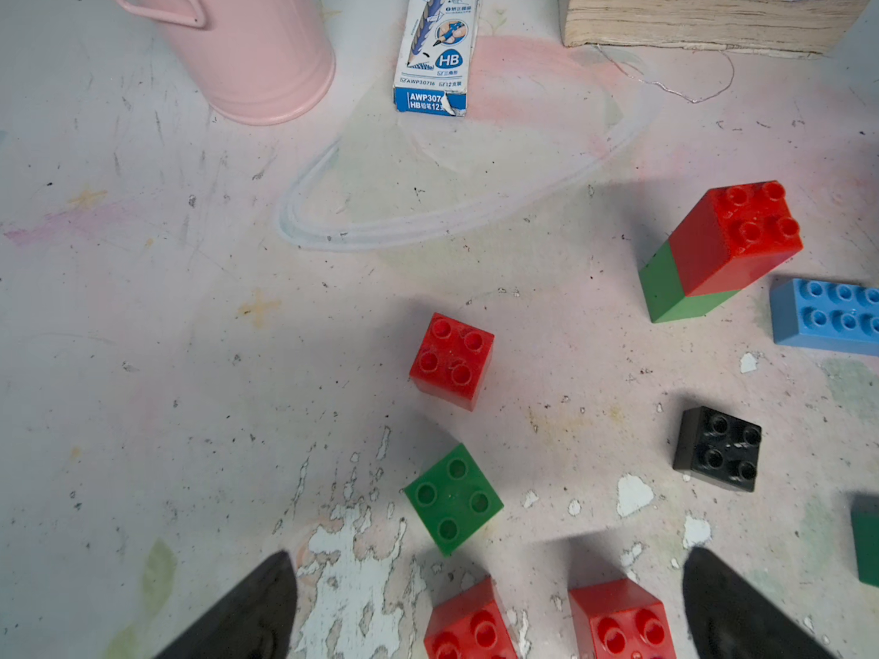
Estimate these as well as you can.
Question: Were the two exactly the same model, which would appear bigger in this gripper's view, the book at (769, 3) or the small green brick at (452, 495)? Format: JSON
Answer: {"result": "the small green brick"}

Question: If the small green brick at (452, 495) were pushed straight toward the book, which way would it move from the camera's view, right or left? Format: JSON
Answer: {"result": "right"}

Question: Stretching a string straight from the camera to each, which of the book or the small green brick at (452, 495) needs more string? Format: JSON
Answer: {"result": "the book"}

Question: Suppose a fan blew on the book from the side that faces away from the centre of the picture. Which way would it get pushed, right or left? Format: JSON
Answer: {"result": "left"}

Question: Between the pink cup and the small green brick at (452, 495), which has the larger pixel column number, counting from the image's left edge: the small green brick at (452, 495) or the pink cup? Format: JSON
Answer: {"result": "the small green brick"}

